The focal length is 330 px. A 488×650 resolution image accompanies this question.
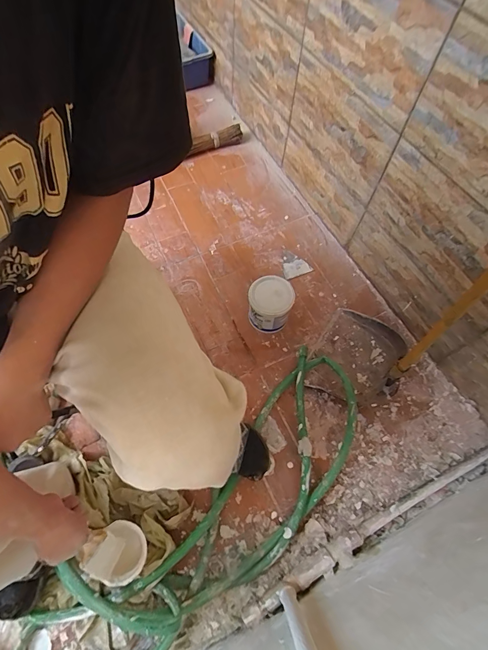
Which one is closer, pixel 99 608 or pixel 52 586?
pixel 99 608

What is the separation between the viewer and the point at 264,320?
0.837m

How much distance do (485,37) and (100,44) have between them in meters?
0.604

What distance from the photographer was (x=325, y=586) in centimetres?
57.3

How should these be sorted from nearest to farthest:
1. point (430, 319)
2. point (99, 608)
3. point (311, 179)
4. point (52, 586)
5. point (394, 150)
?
point (99, 608) → point (52, 586) → point (394, 150) → point (430, 319) → point (311, 179)

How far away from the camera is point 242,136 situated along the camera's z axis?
1.280 m

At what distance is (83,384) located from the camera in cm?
33.4

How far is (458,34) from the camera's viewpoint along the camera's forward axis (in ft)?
1.780

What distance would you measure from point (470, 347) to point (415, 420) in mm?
213

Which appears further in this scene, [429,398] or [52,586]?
[429,398]

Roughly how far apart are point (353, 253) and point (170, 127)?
767 mm

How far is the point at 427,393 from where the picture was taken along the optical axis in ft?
2.759

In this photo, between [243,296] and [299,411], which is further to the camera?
[243,296]

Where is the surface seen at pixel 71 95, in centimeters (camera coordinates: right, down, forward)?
(-11.5, -15.2, 22.0)

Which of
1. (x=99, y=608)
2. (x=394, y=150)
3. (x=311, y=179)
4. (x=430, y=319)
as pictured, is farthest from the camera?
(x=311, y=179)

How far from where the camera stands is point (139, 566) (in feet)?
1.896

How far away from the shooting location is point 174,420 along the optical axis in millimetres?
296

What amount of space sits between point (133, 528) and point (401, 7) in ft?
3.475

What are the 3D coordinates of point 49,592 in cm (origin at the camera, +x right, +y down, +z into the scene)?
(-35.6, 48.9, 60.8)

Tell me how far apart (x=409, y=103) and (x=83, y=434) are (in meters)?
0.993

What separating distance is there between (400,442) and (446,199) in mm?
542

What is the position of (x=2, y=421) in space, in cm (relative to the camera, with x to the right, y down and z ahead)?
(-25.4, 10.2, 34.8)

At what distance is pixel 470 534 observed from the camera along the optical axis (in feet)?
1.715
